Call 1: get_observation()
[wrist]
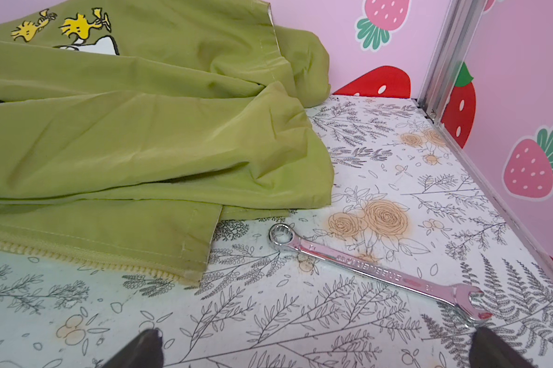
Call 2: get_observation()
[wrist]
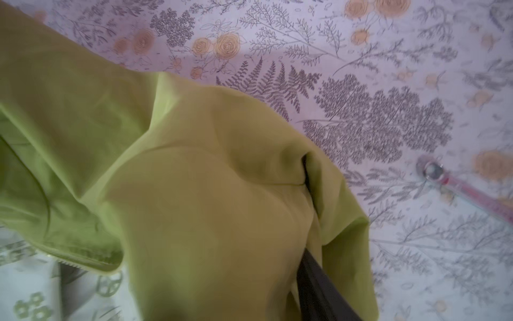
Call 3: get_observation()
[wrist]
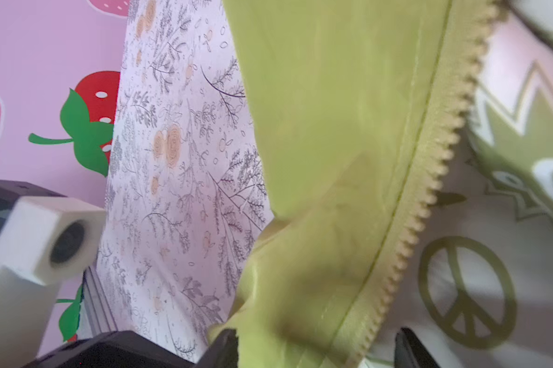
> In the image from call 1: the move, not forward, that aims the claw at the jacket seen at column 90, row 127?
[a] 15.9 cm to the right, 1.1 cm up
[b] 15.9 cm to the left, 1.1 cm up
b
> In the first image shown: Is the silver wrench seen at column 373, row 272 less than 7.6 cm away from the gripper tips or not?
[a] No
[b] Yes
a
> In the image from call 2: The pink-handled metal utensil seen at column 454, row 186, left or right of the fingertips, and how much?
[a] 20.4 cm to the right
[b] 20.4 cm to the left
a
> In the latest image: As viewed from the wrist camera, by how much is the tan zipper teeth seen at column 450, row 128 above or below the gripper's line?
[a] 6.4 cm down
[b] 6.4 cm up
b
